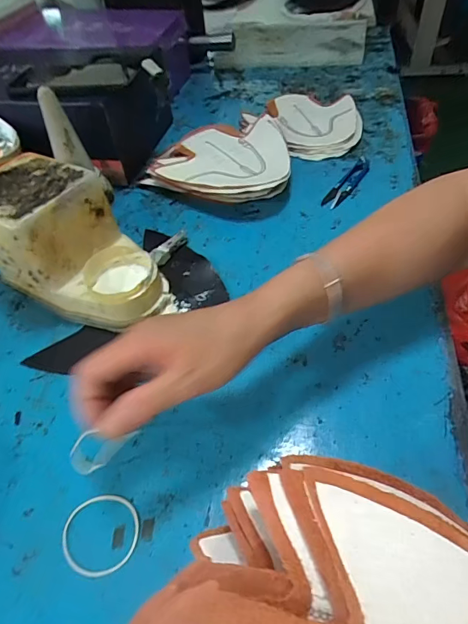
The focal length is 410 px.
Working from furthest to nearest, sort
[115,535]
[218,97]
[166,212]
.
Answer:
[218,97]
[166,212]
[115,535]

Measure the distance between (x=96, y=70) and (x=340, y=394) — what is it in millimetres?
543

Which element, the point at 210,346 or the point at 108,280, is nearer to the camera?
the point at 210,346

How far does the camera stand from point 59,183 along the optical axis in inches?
14.96

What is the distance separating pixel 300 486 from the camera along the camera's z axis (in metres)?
0.177

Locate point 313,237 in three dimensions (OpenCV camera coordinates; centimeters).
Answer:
(9.3, -8.7, 47.7)

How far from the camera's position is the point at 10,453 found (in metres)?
0.330

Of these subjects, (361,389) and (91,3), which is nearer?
(361,389)

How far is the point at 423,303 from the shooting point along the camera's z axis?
0.391m

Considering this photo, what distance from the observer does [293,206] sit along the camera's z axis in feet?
1.685

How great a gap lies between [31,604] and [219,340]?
8.28 inches

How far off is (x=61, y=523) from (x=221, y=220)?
36.1cm

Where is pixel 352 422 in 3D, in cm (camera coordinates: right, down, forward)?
(9.3, 8.8, 32.1)

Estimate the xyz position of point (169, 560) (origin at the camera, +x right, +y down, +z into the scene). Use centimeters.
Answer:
(-4.3, 16.5, 26.9)

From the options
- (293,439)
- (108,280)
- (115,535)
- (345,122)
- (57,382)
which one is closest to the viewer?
(115,535)

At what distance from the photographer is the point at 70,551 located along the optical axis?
0.908 feet

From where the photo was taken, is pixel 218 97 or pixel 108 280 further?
pixel 218 97

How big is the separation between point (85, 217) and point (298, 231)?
0.239 metres

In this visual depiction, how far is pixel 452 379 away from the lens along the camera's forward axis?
33.9 centimetres

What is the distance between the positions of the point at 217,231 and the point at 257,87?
17.60 inches

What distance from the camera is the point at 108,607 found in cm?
25.7

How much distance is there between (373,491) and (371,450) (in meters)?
0.151

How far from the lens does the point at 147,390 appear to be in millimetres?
243
